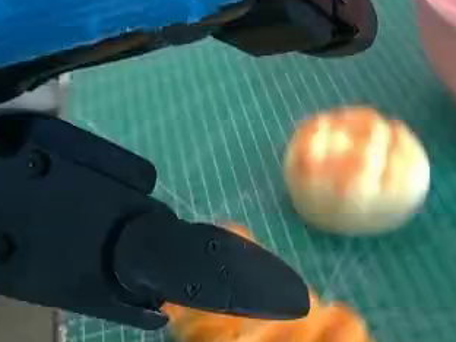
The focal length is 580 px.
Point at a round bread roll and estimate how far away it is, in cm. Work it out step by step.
Position in the image: (355, 167)
Edge pixels: (284, 171), (428, 171)
Size in pixels = 428 − 284 = 144 px
Physical size ≈ 8.0 cm
Distance = focal length × physical size ÷ size in pixels = 580 × 8.0 ÷ 144 = 32.2 cm
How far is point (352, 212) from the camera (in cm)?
30.5
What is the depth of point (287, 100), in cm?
40.7
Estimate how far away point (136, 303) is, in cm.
9.8
